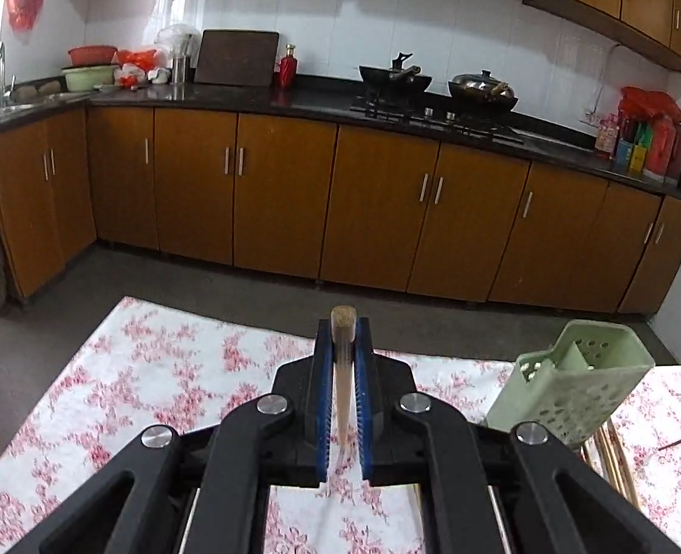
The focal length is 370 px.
In the actual world, the floral tablecloth seen at (115, 400) is how far from the pale green perforated utensil holder seen at (570, 392)? In feet, please.
1.4
Straight-line distance, the surface at (236, 45) to the surface at (87, 409)? In feet, please.
5.9
What's the camera-distance offset of the floral tablecloth seen at (115, 400) beyond the pale green perforated utensil holder seen at (570, 392)? In feet, please.
0.2
Which is farther from the spot the photo was taken from, the surface at (39, 292) or the surface at (519, 58)?
surface at (519, 58)
